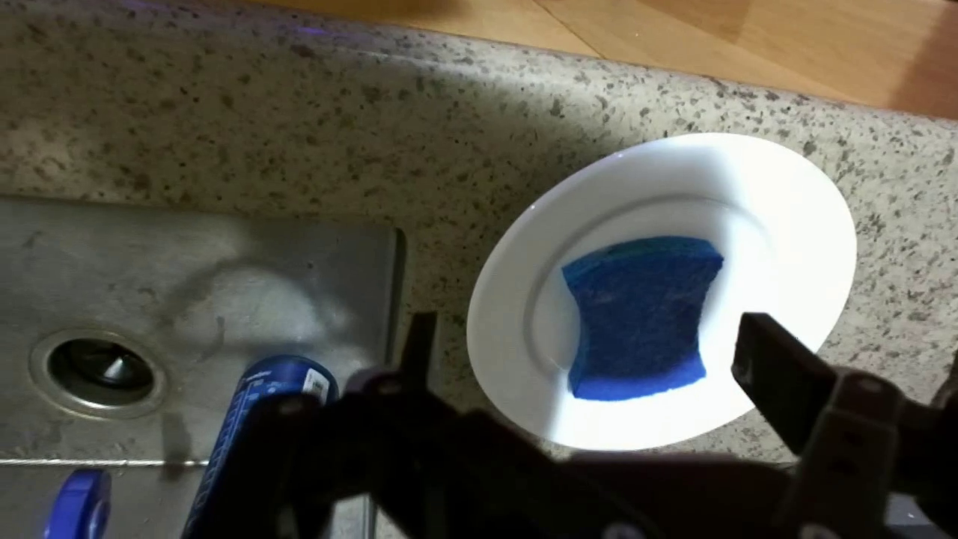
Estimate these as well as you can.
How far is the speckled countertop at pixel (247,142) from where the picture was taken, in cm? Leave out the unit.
24.3
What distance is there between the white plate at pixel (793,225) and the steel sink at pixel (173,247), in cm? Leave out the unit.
44.1
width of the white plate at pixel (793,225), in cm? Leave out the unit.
22.1
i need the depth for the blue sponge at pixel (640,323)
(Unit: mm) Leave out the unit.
320
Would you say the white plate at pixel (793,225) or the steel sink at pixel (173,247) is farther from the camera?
steel sink
